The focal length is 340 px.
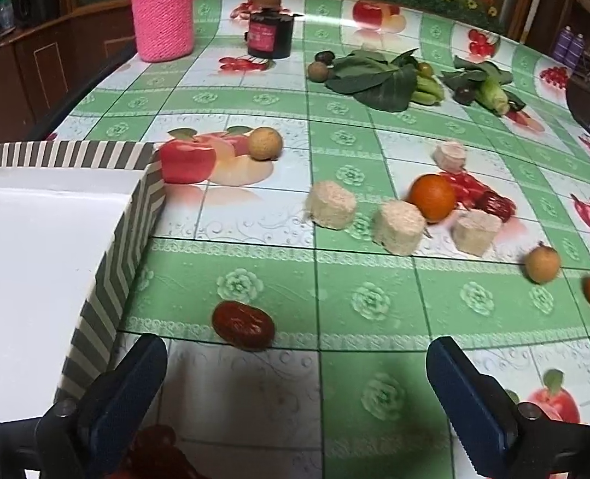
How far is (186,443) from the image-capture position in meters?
0.111

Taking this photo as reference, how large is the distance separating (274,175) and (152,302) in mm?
117

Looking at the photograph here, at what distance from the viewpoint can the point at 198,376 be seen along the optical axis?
132 mm

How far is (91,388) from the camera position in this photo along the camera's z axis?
0.072m

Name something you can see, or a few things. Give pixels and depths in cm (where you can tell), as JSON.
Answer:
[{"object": "dark jar", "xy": [270, 31], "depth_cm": 35.0}, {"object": "striped white box", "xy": [0, 277]}, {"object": "red jujube", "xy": [243, 325], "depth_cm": 13.6}]

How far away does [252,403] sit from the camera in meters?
0.126

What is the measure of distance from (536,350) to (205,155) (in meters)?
0.253

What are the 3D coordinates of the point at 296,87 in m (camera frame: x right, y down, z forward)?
(0.002, -0.158, 0.324)

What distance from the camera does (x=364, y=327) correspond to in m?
0.157

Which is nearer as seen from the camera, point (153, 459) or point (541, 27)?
point (153, 459)

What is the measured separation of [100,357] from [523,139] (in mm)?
451

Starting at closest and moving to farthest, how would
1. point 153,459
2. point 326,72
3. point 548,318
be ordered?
1. point 153,459
2. point 548,318
3. point 326,72

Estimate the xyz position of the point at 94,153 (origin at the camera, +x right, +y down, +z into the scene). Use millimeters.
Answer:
(-119, -52, 171)

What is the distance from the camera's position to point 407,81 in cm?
30.5

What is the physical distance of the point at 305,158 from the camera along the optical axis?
0.240 metres

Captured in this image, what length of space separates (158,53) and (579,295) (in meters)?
0.496

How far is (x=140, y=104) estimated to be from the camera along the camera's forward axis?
0.283 metres

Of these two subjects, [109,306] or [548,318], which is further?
[548,318]
